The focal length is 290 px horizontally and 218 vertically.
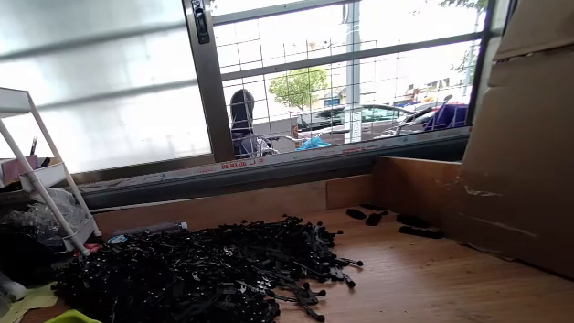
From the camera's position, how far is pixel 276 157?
954mm

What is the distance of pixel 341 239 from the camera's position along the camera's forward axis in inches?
29.06

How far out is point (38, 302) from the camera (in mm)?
415

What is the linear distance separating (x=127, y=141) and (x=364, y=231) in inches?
29.62

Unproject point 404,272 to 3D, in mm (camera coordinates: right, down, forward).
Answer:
(220, 277, 591)

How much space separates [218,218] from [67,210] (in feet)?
1.519

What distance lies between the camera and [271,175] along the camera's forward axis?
938mm

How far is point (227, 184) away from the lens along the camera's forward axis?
890 mm

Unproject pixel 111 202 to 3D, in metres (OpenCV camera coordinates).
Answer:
(-0.517, 0.142, 0.768)

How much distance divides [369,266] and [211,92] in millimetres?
686

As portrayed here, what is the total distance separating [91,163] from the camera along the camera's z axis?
2.602ft

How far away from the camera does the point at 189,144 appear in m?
0.912

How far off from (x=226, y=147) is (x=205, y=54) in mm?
310

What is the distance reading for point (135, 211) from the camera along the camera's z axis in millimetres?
783

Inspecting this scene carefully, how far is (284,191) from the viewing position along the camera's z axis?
0.989m

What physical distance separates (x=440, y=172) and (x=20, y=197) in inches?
45.32

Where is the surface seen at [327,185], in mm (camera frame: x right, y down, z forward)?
(127, 106, 1041)
